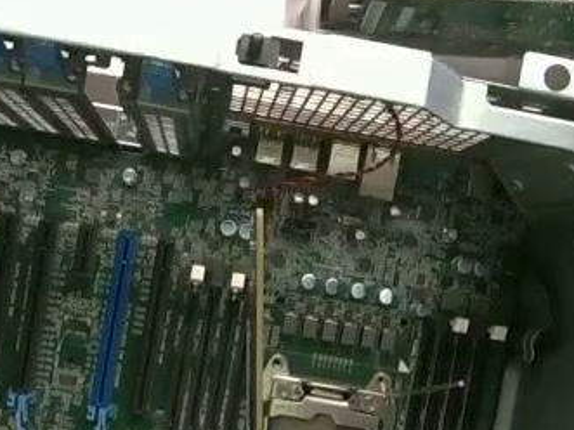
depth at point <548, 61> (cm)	24
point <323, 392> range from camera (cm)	35
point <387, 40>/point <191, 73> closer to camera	point <191, 73>
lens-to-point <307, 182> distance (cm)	36
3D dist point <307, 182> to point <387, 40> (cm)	8
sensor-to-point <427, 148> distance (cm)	34
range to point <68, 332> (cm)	34
